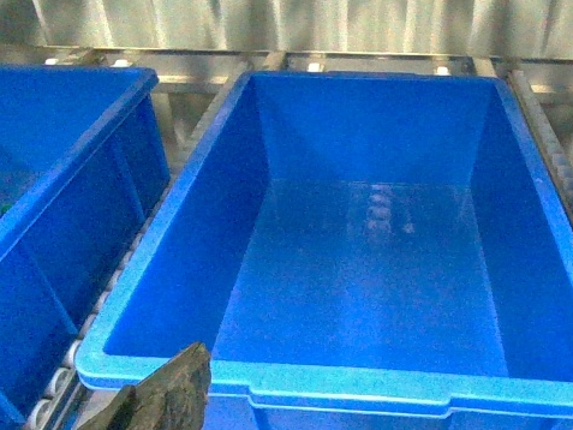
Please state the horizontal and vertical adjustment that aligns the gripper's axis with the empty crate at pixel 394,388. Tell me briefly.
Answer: Move 13 millimeters right and 140 millimeters down.
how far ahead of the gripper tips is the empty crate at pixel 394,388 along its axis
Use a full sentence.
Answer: The axial distance from the jaws to the empty crate at pixel 394,388 is 128 millimeters.
